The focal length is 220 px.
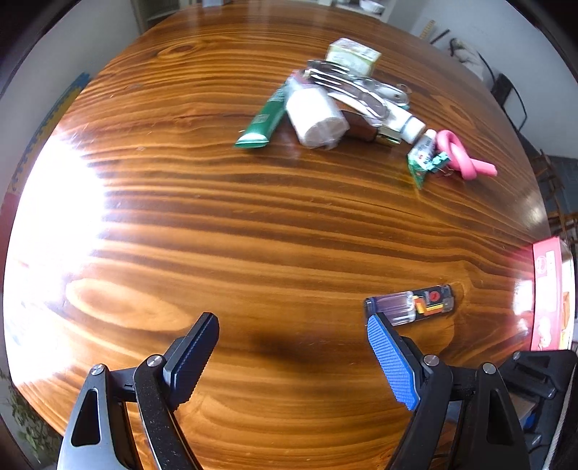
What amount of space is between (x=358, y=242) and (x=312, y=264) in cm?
4.0

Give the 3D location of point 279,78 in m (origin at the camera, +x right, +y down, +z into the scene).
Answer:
(-0.014, -0.189, 0.189)

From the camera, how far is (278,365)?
13.6 centimetres

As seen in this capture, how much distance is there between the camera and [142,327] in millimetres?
128

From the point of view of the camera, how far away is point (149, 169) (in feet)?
0.496

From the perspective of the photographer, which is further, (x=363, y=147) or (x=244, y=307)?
(x=363, y=147)

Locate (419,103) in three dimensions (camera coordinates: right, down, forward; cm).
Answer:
(17.7, -20.4, 21.8)

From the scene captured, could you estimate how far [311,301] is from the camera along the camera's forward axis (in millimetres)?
148

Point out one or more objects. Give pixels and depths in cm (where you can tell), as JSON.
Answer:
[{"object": "white roll", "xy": [316, 116], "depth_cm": 13.9}, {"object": "pale carton", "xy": [352, 54]}, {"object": "green tube", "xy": [262, 119], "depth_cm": 15.4}, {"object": "red box", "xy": [549, 297]}, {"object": "pink knotted foam stick", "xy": [462, 156], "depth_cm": 16.7}]

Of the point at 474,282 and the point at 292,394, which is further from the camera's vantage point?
the point at 474,282

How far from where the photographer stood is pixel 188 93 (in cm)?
17.2

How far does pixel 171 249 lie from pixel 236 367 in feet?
0.309

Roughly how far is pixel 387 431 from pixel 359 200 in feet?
0.669

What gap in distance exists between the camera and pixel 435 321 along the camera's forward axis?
0.517 feet

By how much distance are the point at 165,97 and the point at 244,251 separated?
0.198m

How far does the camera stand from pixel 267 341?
139 mm

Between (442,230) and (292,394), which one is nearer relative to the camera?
(292,394)

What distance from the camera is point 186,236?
0.477 ft
